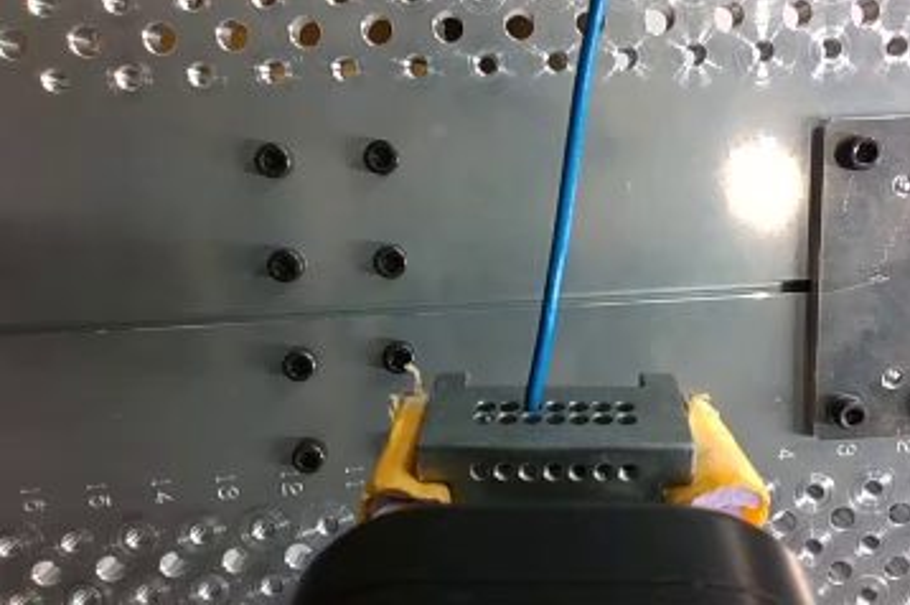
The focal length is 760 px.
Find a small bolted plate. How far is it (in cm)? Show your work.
Pixel: (898, 278)
Edges: (886, 436), (900, 116)
Span in pixels = √((900 - 886)² + (436 - 116)²) = 320 px
Actual span ≈ 9.9 cm
Depth = focal length × actual span / span in pixels = 760 × 9.9 / 320 = 23.5 cm
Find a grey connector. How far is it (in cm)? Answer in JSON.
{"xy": [560, 441], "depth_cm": 11.2}
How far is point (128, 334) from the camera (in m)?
0.230
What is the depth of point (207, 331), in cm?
23.1
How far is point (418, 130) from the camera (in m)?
0.222
